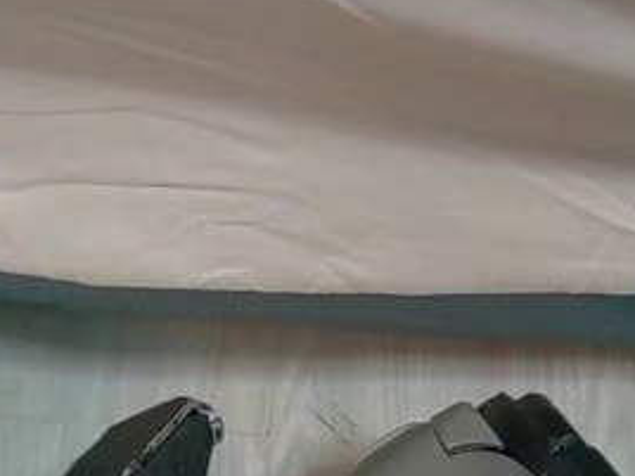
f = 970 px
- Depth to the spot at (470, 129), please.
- Roughly 26.4 cm.
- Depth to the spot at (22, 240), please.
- Roughly 34.8 cm.
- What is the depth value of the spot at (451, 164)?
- Roughly 28.2 cm.
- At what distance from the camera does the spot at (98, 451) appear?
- Roughly 9.3 cm.
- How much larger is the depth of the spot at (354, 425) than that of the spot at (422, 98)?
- Roughly 30.1 cm.
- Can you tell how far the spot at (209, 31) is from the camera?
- Roughly 24.9 cm.
